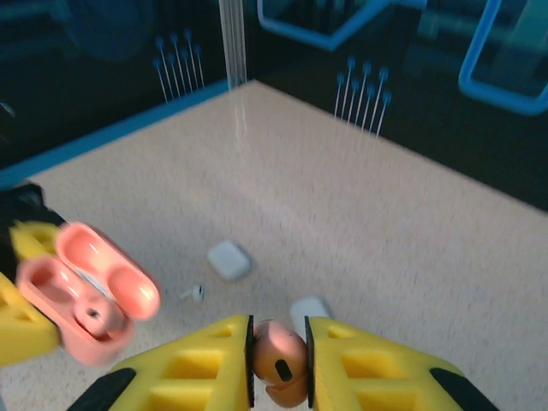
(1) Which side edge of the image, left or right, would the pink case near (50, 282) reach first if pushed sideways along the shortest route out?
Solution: left
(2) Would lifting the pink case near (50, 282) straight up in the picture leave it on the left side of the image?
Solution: yes
